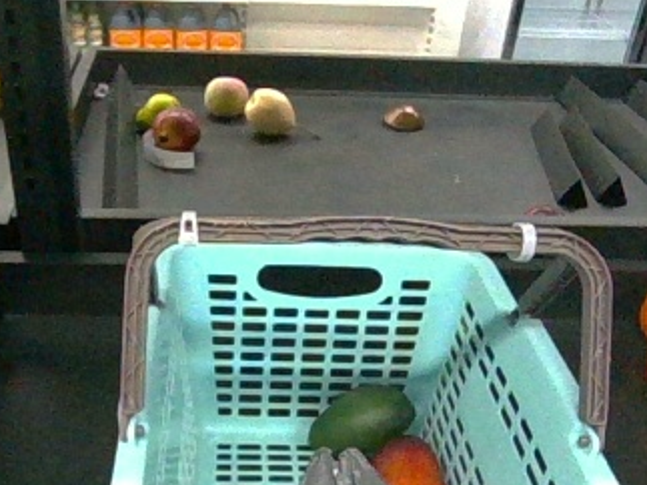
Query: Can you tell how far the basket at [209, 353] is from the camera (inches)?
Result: 27.8
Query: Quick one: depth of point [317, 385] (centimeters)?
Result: 73.2
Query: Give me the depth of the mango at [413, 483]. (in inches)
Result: 24.6
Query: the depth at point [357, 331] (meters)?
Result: 0.712
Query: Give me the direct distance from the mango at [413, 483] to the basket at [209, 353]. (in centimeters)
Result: 21.2
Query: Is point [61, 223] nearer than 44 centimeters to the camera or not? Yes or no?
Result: No.
